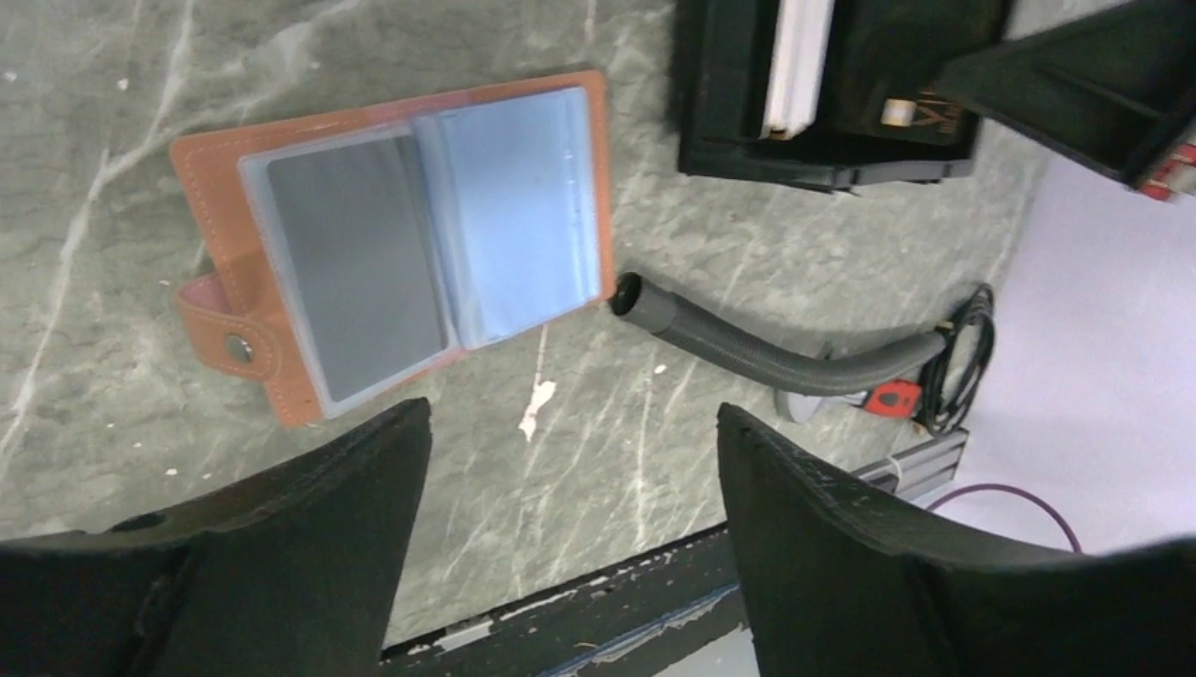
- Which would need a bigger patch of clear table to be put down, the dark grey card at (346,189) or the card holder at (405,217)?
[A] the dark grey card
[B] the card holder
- [B]
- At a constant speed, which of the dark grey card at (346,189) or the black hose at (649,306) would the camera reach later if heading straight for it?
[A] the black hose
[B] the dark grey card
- [A]
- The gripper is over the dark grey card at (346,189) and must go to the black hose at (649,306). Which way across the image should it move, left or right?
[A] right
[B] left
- [A]
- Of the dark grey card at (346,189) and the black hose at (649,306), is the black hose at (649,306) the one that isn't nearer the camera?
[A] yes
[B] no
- [A]
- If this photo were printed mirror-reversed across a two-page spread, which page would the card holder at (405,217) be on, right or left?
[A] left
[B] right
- [B]
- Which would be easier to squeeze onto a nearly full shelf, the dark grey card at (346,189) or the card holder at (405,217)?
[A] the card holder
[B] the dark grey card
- [B]
